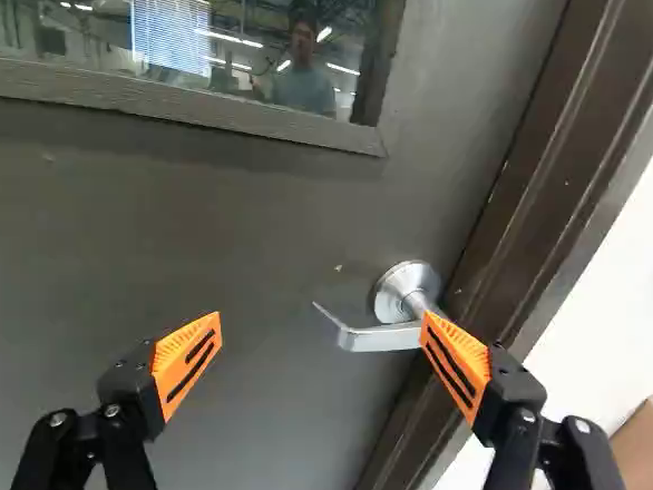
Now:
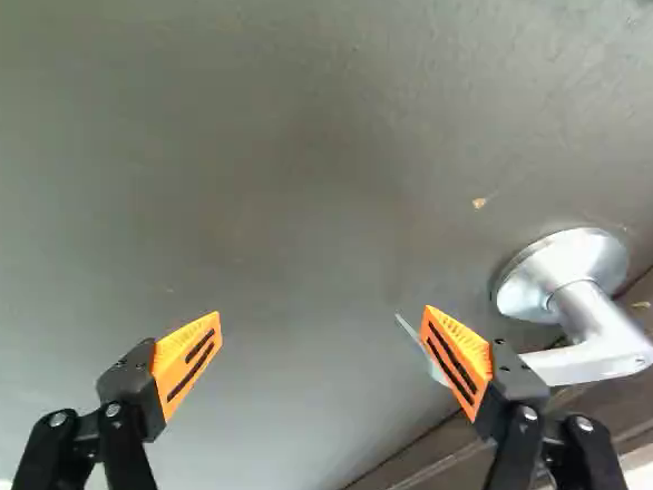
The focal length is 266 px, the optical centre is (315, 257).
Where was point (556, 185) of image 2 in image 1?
[380, 247]
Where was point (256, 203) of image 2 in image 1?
[207, 308]
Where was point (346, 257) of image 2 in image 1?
[277, 322]
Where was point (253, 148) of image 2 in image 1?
[197, 279]
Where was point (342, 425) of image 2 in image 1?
[323, 445]
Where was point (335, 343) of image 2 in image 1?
[292, 381]
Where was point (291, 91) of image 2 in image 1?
[212, 245]
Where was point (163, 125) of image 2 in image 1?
[133, 283]
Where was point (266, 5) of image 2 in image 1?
[186, 210]
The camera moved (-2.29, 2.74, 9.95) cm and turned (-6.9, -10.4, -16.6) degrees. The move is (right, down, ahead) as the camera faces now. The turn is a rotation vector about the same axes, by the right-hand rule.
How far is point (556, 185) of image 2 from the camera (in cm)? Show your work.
In image 1: (380, 247)
Lens distortion: small
With the camera's turn undone = (380, 247) rotated by (6.9, 10.4, 16.6) degrees = (439, 241)
Parallax in x = 439 − 556 = -117 px
Pixels from centre = 439 − 315 = 124 px
Depth = (focal length × move right − pixels from centre × move ahead) ÷ parallax = (266 × (-2.29) − 124 × 9.95) ÷ (-117) = (-609.14 − 1233.8) ÷ (-117) = -1842.94 ÷ (-117) = 15.8 cm
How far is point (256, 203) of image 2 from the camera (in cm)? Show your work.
In image 1: (207, 308)
Lens distortion: small
With the camera's turn undone = (207, 308) rotated by (6.9, 10.4, 16.6) degrees = (255, 250)
Parallax in y = 250 − 203 = 47 px
Pixels from centre = 250 − 257 = -7 px
Depth = (focal length × move down − pixels from centre × move ahead) ÷ parallax = (266 × 2.74 − (-7) × 9.95) ÷ 47 = (728.84 − (-69.65)) ÷ 47 = 798.49 ÷ 47 = 17.0 cm
